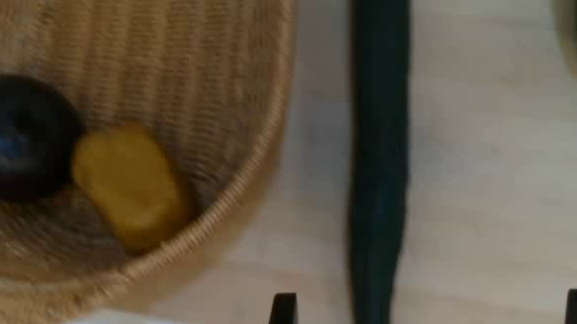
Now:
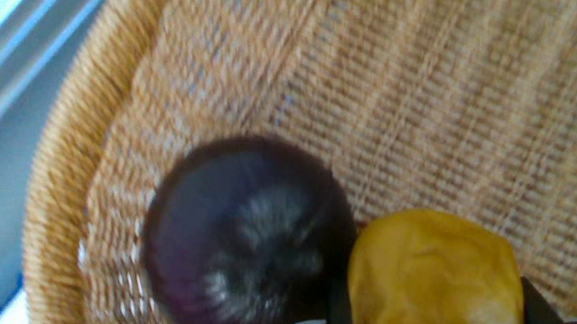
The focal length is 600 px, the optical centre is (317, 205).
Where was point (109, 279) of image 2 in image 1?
out of view
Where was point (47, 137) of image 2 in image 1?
out of view
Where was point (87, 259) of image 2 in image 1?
out of view
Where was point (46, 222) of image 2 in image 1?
out of view
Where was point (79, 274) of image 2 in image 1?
out of view
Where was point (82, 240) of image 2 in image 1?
out of view
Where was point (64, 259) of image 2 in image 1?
out of view
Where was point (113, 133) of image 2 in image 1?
out of view
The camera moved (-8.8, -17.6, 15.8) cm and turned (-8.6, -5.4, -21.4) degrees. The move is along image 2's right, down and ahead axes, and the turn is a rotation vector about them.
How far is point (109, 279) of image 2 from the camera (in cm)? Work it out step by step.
Same point in image 1: out of view, so can't triangulate
Depth ~ 23.4 cm
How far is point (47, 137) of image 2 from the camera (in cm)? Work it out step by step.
Same point in image 1: out of view, so can't triangulate
Depth ~ 21.7 cm
